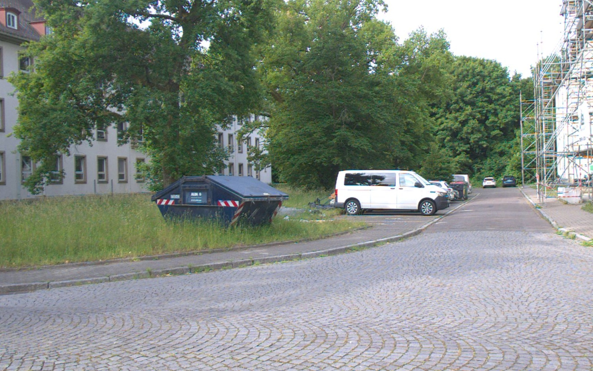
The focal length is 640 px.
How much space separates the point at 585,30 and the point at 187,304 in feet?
99.9

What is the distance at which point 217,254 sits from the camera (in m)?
14.4

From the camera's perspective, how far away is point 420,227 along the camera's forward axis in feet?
67.4

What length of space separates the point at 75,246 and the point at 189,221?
272cm

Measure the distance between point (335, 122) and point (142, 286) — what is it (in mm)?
35196

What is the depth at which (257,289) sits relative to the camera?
9342mm

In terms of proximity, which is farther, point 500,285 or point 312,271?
point 312,271

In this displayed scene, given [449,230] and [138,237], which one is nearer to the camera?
[138,237]

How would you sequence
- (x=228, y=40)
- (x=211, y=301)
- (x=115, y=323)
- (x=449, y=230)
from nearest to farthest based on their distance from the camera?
(x=115, y=323) → (x=211, y=301) → (x=449, y=230) → (x=228, y=40)

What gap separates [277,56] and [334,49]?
4.47 m

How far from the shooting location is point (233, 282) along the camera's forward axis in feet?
33.2

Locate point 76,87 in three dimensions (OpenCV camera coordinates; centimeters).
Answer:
(-1113, -471, 3284)

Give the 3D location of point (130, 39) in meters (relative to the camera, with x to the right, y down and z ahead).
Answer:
(-9.45, -7.95, 36.77)

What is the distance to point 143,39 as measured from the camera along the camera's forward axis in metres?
36.0

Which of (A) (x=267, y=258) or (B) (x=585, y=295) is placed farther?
(A) (x=267, y=258)

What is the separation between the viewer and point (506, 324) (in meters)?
6.48

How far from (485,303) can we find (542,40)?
25.3 meters

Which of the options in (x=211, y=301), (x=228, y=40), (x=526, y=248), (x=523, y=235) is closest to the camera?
(x=211, y=301)

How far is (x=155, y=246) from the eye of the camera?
14712mm

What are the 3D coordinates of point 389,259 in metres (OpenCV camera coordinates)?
(1.79, 1.35, 12.13)

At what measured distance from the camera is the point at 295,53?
46.8m

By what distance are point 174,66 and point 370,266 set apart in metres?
23.5

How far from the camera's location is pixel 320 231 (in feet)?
57.9
